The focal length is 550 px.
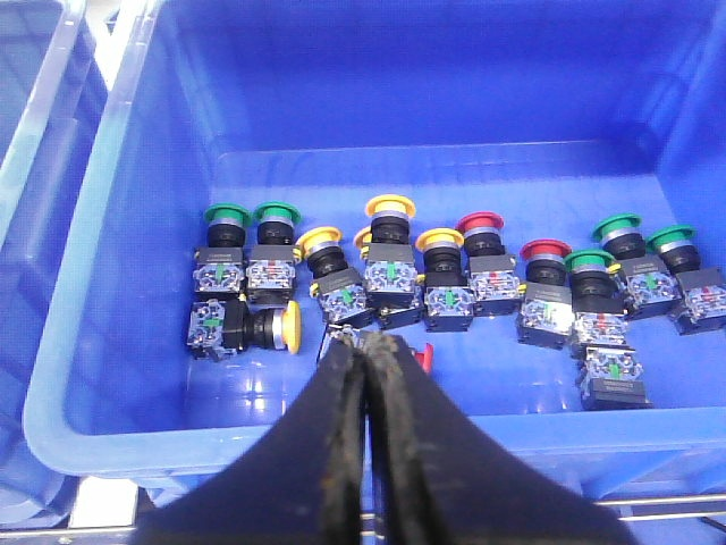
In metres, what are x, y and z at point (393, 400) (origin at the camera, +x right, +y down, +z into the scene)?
(0.004, 0.023, 0.085)

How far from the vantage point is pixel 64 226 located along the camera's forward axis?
32.3cm

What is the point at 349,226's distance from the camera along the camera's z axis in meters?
0.472

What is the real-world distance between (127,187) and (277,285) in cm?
13.3

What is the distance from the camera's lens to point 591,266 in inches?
16.30

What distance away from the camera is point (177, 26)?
39.7cm

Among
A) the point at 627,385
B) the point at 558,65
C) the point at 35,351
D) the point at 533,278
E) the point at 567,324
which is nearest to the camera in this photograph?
the point at 35,351

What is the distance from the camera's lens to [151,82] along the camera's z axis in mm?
357

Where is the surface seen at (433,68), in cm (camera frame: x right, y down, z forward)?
(5.6, -14.2, 44.5)

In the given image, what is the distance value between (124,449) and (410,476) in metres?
0.188

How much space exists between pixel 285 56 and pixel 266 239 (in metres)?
0.141

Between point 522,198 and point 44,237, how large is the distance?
36.5 cm

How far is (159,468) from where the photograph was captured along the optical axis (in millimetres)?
217

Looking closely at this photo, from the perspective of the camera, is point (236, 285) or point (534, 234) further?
point (534, 234)

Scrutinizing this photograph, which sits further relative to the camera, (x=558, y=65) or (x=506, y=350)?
(x=558, y=65)

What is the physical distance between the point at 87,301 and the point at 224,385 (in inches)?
6.14

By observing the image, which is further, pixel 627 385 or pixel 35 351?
pixel 627 385

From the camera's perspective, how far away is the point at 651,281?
40.8cm

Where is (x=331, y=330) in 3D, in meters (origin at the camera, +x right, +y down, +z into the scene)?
(-0.023, 0.059, 0.392)

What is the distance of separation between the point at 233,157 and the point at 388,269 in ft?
0.686

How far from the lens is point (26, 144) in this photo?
30.7 centimetres

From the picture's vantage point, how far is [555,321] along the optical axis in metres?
0.393

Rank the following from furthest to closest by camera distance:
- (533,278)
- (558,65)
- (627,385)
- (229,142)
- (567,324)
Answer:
(229,142), (558,65), (533,278), (567,324), (627,385)
